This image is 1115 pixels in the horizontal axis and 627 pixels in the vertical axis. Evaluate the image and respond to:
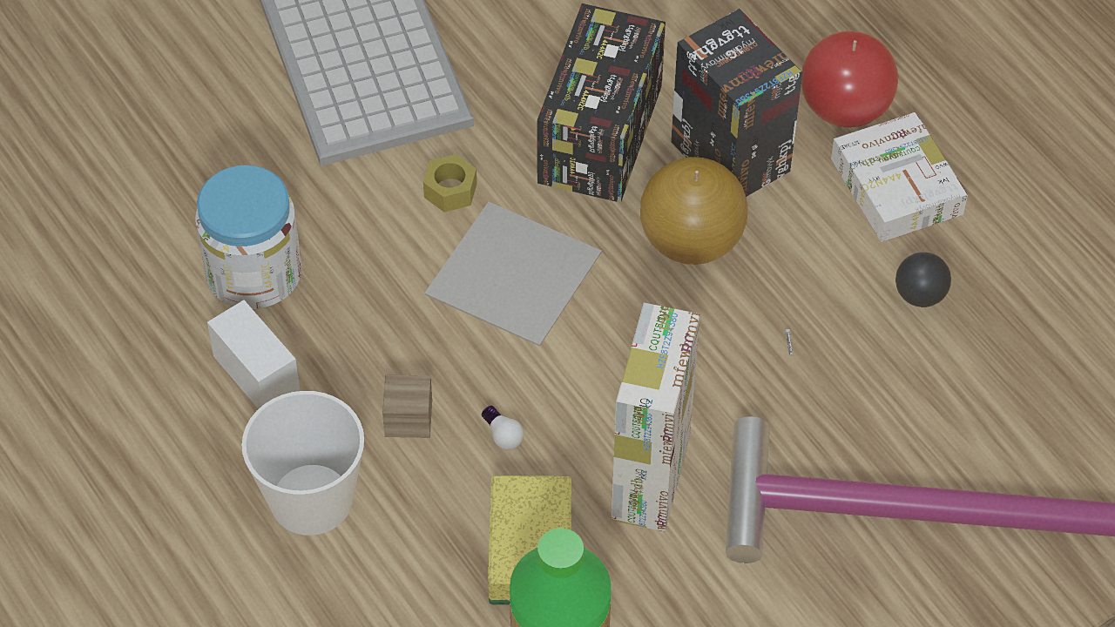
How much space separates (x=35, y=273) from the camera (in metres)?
2.028

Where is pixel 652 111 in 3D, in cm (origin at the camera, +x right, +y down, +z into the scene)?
(7.8, -16.6, 212.4)

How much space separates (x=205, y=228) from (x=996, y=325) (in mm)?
613

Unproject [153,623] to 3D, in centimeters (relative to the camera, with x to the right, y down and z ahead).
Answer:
(-28.9, 22.2, 185.2)

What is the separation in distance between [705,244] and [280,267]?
1.070 feet

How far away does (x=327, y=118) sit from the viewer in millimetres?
2097

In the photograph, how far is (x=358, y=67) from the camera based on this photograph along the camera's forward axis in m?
2.128

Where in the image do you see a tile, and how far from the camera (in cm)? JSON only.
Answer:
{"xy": [513, 273], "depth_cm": 202.7}

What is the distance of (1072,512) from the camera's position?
1.878 m

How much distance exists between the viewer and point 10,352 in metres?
1.985

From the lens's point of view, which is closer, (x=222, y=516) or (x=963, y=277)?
(x=222, y=516)

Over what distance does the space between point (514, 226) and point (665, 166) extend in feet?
0.442

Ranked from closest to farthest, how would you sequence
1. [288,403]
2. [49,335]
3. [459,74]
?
[288,403]
[49,335]
[459,74]

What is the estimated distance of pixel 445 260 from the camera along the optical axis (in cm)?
203.6

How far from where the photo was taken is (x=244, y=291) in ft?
6.504

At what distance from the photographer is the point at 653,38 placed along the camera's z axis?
2.062m

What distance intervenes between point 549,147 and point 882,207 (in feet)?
0.875

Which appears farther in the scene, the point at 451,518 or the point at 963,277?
the point at 963,277
